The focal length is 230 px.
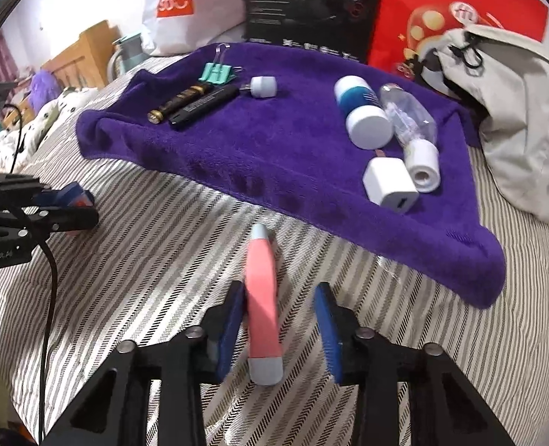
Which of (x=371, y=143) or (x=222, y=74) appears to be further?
(x=222, y=74)

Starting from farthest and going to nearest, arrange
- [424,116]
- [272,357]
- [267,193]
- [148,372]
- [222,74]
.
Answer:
[222,74], [424,116], [267,193], [272,357], [148,372]

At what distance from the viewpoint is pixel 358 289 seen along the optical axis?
0.407ft

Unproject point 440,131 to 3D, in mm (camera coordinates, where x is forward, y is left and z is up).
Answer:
(180, -169, 95)

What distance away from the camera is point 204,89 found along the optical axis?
222 mm

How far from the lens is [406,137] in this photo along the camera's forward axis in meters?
0.167

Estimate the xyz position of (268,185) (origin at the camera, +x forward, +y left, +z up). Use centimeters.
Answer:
(12.5, 0.3, 2.0)

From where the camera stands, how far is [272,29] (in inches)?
11.29

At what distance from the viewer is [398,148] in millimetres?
178

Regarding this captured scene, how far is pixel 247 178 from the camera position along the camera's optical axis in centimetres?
12.9

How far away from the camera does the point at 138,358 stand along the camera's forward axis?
0.205 ft

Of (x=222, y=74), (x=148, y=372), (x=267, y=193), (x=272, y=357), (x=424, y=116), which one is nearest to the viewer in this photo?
(x=148, y=372)

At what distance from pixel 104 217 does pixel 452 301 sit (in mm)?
264

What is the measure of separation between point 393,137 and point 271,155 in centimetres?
11.5

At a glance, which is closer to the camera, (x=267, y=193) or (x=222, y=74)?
(x=267, y=193)

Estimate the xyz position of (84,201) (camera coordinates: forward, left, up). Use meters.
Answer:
(0.137, 0.147, 0.017)

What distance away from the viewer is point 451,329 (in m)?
0.105

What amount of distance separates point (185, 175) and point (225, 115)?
8.2cm

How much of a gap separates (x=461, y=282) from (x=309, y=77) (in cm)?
25.9

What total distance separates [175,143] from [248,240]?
8.0 centimetres

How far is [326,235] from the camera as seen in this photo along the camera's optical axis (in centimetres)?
14.2

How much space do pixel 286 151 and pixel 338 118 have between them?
0.070 m

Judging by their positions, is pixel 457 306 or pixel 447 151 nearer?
pixel 457 306
